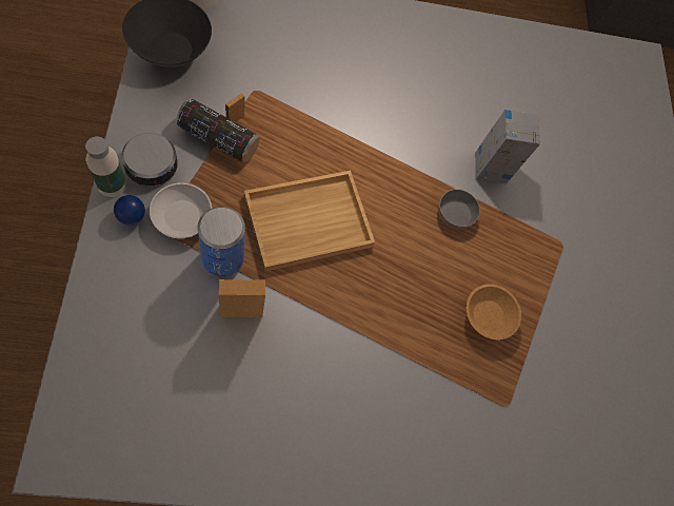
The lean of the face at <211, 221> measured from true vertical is 90 degrees.
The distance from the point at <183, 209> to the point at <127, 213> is 9.1 centimeters.
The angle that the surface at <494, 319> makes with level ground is 0 degrees.
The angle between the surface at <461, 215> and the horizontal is 0 degrees.
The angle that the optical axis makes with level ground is 66 degrees.
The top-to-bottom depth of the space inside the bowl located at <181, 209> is 2.1 centimeters.
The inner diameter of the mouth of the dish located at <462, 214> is 6.9 centimeters.
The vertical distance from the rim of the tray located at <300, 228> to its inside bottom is 1.4 centimeters.
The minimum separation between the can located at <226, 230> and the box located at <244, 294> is 4.1 centimeters.
